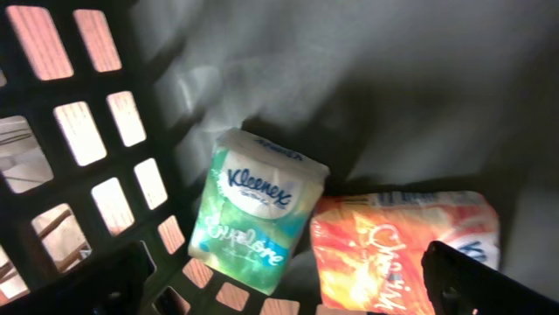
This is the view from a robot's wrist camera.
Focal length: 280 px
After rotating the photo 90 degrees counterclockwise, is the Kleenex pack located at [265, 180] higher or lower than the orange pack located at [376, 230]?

Lower

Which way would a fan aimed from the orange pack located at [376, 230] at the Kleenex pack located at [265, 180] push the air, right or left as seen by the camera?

Left

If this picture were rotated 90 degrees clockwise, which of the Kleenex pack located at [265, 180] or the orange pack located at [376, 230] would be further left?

The orange pack

